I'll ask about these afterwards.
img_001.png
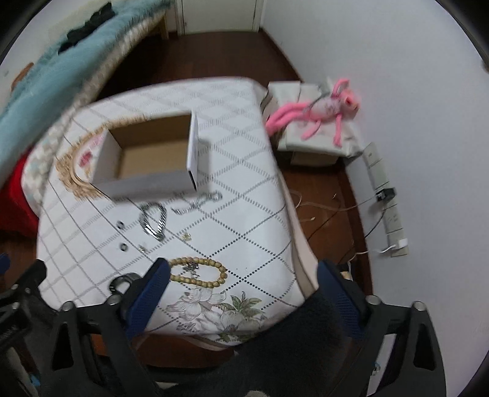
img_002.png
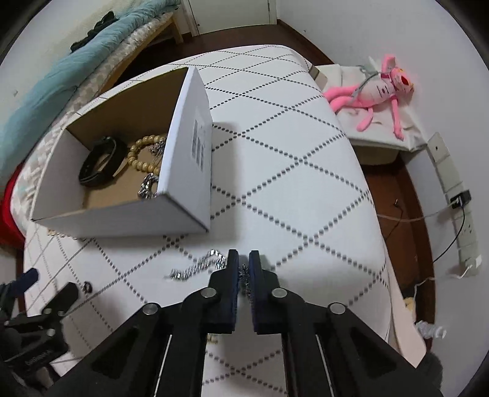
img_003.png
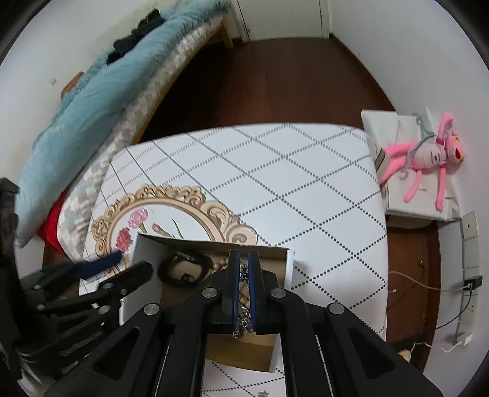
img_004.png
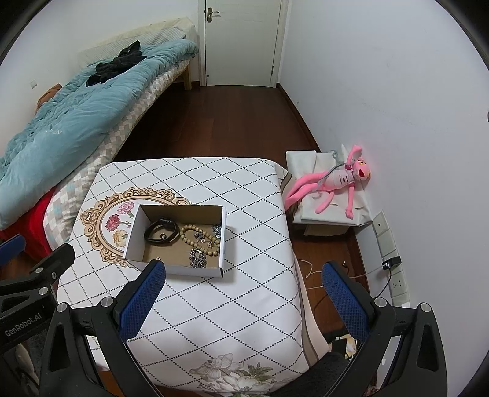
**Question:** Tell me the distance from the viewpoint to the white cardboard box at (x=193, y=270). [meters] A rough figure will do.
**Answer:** Roughly 0.30 m

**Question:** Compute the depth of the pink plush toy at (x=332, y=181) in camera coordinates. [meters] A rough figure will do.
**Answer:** Roughly 0.78 m

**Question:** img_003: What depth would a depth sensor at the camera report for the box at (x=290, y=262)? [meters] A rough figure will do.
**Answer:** Roughly 0.15 m

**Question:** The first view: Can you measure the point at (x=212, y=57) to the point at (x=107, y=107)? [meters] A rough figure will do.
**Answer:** Roughly 1.26 m

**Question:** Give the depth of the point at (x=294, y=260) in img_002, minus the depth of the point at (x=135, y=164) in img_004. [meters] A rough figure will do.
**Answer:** -0.38 m

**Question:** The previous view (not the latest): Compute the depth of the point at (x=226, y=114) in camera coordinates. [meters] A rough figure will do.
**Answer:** Roughly 0.99 m

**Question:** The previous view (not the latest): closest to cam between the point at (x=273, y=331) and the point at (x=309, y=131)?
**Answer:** The point at (x=273, y=331)

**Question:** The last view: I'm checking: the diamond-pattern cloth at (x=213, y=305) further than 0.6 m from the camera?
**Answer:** Nope

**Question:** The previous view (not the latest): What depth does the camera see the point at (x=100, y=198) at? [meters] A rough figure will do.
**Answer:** Roughly 0.36 m

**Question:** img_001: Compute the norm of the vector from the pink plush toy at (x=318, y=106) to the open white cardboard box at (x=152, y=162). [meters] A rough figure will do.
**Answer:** Roughly 0.71 m

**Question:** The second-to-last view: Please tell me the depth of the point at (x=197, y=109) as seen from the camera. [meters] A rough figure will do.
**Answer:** Roughly 1.07 m

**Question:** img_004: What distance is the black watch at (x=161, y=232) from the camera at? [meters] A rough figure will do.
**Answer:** Roughly 0.39 m

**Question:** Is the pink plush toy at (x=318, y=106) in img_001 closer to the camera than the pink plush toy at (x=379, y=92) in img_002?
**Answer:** Nope

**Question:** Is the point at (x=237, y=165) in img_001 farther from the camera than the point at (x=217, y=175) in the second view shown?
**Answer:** Yep

